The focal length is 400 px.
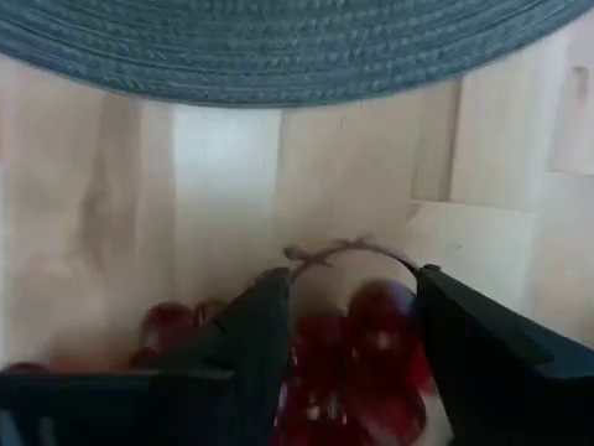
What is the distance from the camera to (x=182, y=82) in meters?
0.13

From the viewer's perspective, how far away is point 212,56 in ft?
0.43

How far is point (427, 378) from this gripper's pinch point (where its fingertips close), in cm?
3.3

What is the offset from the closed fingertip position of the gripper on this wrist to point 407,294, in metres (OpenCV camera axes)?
(0.018, 0.005, 0.021)

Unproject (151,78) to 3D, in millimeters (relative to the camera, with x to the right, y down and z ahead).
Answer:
(-46, -46, 132)

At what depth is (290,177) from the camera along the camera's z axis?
0.449 ft

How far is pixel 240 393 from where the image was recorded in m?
0.06

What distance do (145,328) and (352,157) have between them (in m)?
0.09

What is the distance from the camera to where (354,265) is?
140 mm

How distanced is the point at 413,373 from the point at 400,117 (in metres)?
0.08

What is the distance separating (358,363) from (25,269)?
0.12 m

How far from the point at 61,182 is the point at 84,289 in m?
0.04

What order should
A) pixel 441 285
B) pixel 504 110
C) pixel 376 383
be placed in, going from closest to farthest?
pixel 441 285 < pixel 376 383 < pixel 504 110

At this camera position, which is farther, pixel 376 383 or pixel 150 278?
pixel 150 278

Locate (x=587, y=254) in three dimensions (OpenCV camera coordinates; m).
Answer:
(0.107, 0.012, 0.140)

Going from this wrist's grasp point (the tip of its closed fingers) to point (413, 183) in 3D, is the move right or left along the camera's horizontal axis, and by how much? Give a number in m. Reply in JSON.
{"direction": "right", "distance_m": 0.022}

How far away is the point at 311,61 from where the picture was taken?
0.13 metres

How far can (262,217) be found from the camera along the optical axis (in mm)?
139

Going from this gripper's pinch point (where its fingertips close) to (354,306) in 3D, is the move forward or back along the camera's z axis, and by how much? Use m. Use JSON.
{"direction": "forward", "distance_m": 0.021}

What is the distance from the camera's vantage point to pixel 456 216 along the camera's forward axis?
138mm

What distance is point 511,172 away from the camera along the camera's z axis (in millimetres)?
136

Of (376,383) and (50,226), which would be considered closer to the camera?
(376,383)

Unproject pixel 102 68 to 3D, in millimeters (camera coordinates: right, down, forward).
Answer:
(-61, -49, 131)

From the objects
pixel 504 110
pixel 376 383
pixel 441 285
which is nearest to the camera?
pixel 441 285

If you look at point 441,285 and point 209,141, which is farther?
point 209,141

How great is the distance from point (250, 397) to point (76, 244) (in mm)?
102

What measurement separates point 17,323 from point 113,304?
33 millimetres
